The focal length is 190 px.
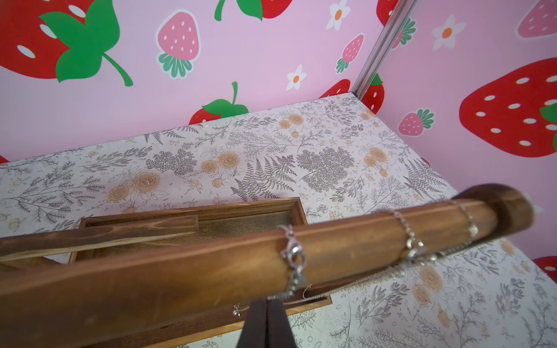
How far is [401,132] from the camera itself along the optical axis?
590mm

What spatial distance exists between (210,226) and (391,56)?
0.64 meters

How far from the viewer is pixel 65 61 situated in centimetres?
26.9

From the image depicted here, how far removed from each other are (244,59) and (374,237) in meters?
0.42

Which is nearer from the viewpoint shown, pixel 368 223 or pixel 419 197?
pixel 368 223

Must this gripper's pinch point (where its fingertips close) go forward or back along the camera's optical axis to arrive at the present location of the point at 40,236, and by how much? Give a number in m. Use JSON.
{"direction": "forward", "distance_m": 0.039}

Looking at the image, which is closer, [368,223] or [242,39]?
[368,223]

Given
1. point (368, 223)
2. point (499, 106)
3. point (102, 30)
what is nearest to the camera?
point (368, 223)

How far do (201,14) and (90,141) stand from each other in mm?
287

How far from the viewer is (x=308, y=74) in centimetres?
50.5

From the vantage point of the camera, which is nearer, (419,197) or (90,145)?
(90,145)

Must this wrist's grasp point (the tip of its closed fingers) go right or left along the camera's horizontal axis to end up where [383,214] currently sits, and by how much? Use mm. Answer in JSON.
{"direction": "right", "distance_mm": 42}

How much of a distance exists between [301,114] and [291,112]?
25 mm

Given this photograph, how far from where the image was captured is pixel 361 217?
0.231 feet

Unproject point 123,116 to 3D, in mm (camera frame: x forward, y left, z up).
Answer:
(355, 270, 109)

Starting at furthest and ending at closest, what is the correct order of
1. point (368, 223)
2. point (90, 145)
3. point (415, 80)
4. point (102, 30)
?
1. point (415, 80)
2. point (90, 145)
3. point (102, 30)
4. point (368, 223)

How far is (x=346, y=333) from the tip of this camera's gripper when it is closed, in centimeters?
24.2

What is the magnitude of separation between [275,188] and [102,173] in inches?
11.49

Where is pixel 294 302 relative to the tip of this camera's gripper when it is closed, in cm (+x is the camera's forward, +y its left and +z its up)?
(16.7, -3.1, -10.4)

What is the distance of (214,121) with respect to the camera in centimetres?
43.1

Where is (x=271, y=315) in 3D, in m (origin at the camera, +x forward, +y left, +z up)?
(0.072, 0.000, -0.047)

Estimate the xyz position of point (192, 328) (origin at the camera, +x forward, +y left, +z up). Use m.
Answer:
(0.236, 0.096, -0.168)

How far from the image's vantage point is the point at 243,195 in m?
0.35

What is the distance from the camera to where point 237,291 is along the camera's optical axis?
0.05 metres

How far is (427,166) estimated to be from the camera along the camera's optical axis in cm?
48.2

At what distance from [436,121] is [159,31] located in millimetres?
642

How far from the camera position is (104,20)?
0.26 m
